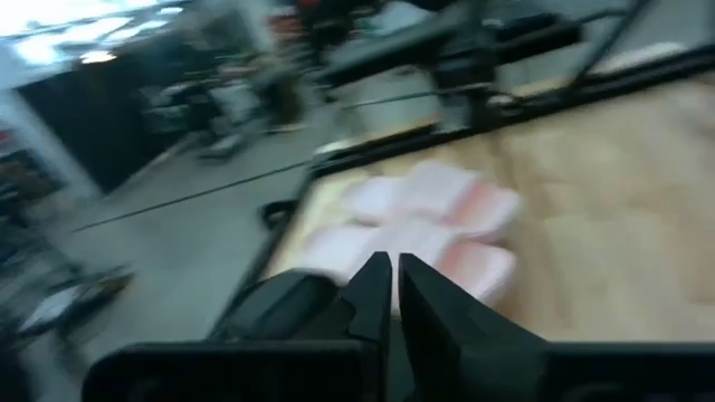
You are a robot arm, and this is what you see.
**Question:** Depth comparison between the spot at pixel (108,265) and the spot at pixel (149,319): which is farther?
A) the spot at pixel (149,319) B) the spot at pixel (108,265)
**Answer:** B

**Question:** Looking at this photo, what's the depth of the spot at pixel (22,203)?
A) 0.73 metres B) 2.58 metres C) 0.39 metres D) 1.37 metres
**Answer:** B

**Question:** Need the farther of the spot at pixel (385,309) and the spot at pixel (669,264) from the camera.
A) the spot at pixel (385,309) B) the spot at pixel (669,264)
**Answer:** B

